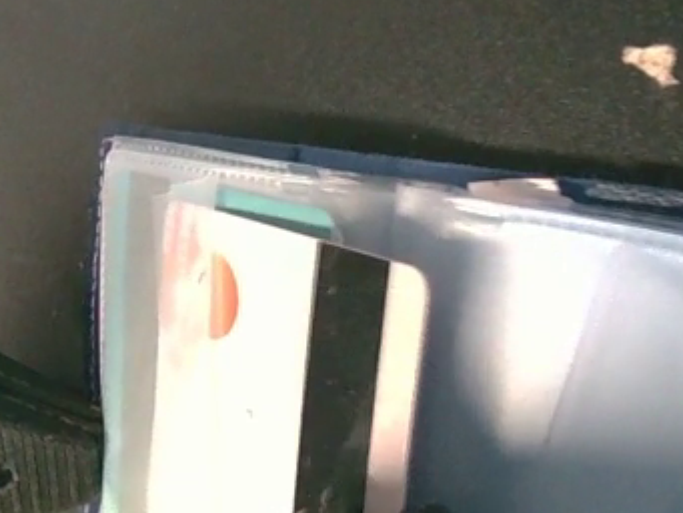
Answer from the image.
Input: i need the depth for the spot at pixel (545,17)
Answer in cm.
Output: ~9.5 cm
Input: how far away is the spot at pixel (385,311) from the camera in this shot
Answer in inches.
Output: ~3.5 in
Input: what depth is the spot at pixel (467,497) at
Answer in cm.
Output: ~8.9 cm
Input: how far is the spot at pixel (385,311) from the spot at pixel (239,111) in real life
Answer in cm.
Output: ~5.8 cm
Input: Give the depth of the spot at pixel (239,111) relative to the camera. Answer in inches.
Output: ~5.2 in
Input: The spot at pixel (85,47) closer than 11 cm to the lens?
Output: no
